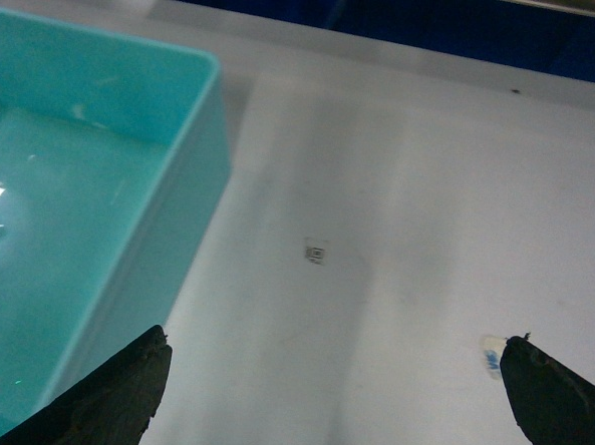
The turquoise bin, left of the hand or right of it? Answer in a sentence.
For the turquoise bin, it's left.
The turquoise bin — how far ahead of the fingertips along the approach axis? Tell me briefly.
Approx. 25.2 centimetres.
